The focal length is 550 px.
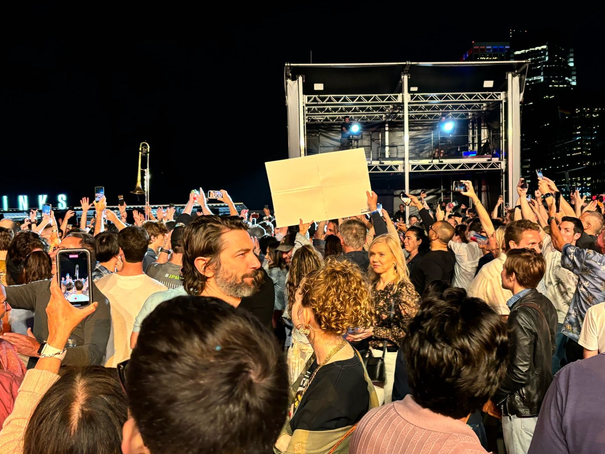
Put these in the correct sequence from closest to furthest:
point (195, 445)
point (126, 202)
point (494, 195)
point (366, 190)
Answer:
point (195, 445), point (366, 190), point (494, 195), point (126, 202)

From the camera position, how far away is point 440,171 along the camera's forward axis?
19886 millimetres

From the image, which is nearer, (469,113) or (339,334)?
(339,334)

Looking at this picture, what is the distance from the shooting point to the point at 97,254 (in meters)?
4.47

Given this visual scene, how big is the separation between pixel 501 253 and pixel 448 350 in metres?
4.22

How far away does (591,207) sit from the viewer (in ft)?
22.1

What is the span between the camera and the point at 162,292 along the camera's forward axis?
3383 millimetres

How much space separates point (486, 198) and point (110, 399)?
2172cm

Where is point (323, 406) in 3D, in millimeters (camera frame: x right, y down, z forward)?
(93, 806, 2463)

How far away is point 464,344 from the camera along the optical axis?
177cm

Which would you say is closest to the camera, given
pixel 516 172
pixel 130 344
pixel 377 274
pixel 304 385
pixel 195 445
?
pixel 195 445

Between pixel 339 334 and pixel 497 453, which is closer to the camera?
pixel 339 334

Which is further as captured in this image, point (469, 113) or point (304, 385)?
point (469, 113)

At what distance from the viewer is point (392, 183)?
24345 mm

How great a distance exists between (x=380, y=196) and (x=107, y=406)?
22528mm

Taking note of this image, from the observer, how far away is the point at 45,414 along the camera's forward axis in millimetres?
1393

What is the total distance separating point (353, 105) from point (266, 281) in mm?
16148

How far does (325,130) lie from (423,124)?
4.31 meters

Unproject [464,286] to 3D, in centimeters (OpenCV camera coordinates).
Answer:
(198, 72, 664)

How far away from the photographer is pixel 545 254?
569 cm

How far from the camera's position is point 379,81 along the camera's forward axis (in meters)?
19.5

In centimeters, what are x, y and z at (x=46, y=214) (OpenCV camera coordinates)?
(-367, -18, 813)

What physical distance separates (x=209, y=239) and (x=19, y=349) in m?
1.16
